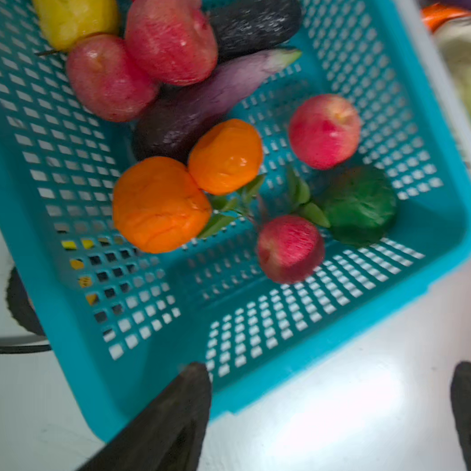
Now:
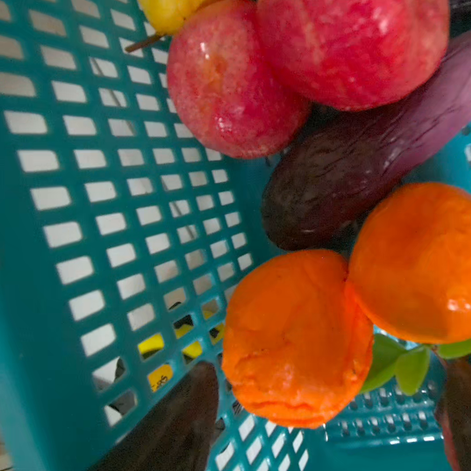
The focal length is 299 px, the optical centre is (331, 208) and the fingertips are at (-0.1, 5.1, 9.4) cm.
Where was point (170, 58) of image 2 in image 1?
[70, 58]
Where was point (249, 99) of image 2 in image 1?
[122, 76]
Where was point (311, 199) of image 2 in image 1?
[160, 130]
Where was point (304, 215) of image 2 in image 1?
[157, 139]
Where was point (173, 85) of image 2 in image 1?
[74, 69]
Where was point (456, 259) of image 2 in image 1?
[233, 140]
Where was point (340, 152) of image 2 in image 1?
[174, 106]
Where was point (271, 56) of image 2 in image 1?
[133, 55]
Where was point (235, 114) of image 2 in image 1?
[113, 84]
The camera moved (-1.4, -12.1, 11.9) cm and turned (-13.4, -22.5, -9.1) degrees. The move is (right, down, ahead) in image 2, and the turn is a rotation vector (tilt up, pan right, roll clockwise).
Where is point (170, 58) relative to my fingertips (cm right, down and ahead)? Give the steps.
Same point in image 1: (70, 58)
Lens distortion: small, but non-square pixels can throw off triangulation
Depth ≈ 11.3 cm
Right of the camera ≈ -6.1 cm
Down from the camera ≈ -5.3 cm
From the fingertips = (right, down, depth) − fingertips = (-6.1, -5.3, 11.3) − (-0.1, 5.1, 9.4) = (-6.0, -10.4, 1.9) cm
If I closed now, would that point be between the fingertips? no
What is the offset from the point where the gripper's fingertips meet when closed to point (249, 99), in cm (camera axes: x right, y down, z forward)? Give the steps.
Same point in image 1: (122, 76)
Lens distortion: small, but non-square pixels can throw off triangulation
Depth ≈ 10.8 cm
Right of the camera ≈ -3.0 cm
Down from the camera ≈ -3.7 cm
From the fingertips = (right, down, depth) − fingertips = (-3.0, -3.7, 10.8) − (-0.1, 5.1, 9.4) = (-2.9, -8.8, 1.4) cm
If I closed now, would that point be between the fingertips? no
